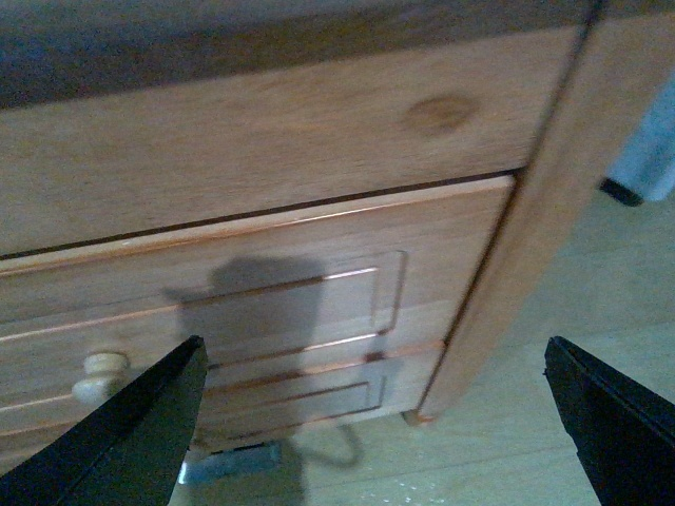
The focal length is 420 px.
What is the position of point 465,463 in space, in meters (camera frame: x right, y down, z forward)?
(0.147, 0.236, 0.479)

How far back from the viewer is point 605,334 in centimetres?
57.7

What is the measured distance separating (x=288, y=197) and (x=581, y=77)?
0.339ft

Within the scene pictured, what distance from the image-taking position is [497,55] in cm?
12.1

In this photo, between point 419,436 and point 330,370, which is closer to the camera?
point 330,370

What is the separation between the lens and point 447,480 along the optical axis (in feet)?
1.531

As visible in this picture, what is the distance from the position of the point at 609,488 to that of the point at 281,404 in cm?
25.3

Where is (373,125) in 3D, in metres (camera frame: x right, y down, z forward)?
(0.011, -0.041, 0.132)

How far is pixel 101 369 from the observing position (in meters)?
0.202

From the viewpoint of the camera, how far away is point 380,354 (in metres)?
0.274

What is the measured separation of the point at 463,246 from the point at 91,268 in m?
0.156

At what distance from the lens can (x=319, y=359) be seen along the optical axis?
26.0cm

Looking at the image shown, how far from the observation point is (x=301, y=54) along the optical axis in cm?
10.8

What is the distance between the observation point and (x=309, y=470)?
0.474 m

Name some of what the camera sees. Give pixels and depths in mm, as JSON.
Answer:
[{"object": "drawer", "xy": [265, 306], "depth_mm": 198}]

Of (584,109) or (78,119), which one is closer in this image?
(78,119)

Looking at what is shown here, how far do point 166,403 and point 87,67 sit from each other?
0.262 ft

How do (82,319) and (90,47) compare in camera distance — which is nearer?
(90,47)
